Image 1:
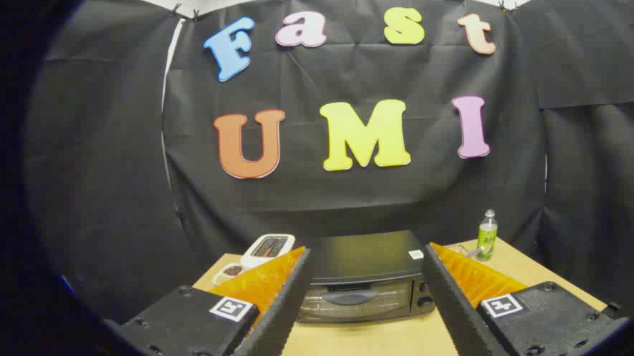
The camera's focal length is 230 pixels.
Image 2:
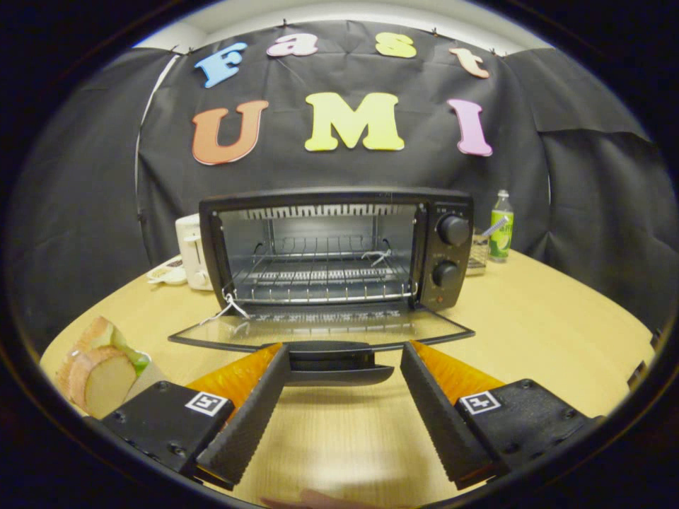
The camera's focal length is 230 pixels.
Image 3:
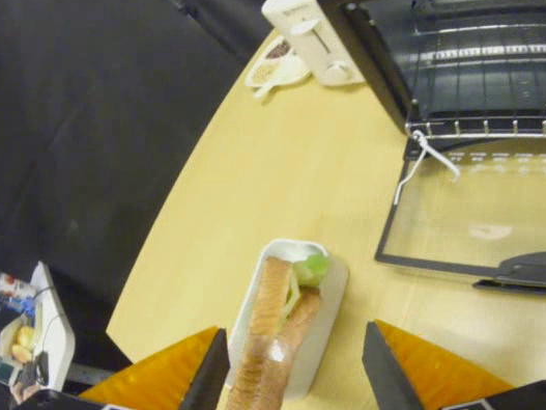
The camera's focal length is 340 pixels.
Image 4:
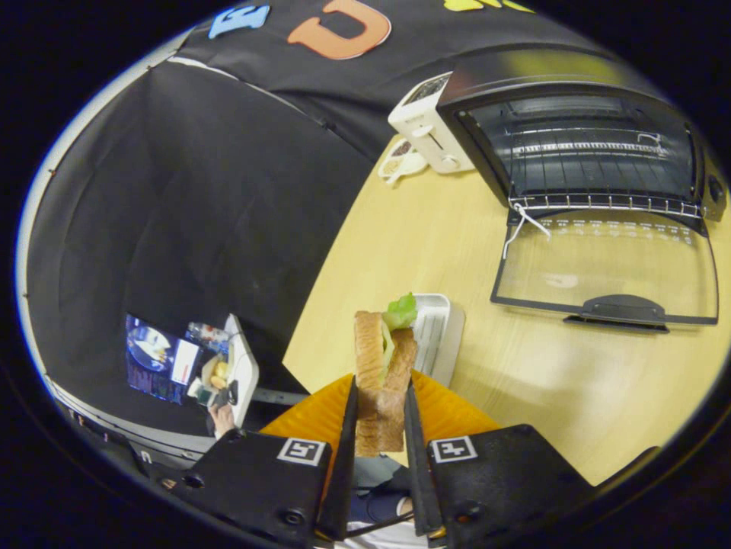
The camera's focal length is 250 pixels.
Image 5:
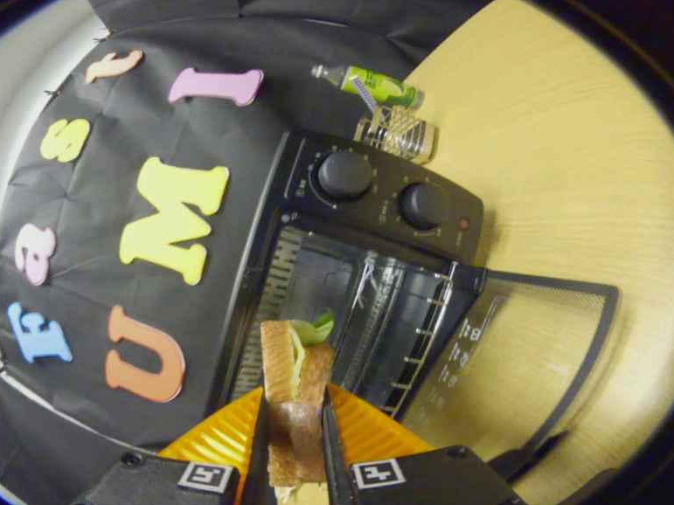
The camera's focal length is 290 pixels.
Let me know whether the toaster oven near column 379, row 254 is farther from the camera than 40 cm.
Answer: Nope.
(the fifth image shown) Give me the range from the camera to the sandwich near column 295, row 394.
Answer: About 11.2 cm.
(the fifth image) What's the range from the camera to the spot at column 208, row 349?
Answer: About 68.6 cm.
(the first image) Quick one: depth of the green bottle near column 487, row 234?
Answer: About 55.9 cm.
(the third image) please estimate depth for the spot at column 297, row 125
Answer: About 47.0 cm.
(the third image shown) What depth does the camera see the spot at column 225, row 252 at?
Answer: About 41.4 cm.
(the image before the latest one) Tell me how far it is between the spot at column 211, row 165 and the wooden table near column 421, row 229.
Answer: About 84.1 cm.
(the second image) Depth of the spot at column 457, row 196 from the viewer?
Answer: About 24.2 cm.
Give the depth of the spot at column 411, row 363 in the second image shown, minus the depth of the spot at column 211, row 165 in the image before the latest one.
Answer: -60.6 cm.
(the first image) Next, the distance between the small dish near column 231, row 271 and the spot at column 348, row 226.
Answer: About 50.2 cm.
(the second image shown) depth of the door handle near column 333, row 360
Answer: About 13.9 cm.
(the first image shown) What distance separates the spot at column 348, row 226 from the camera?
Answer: About 91.3 cm.
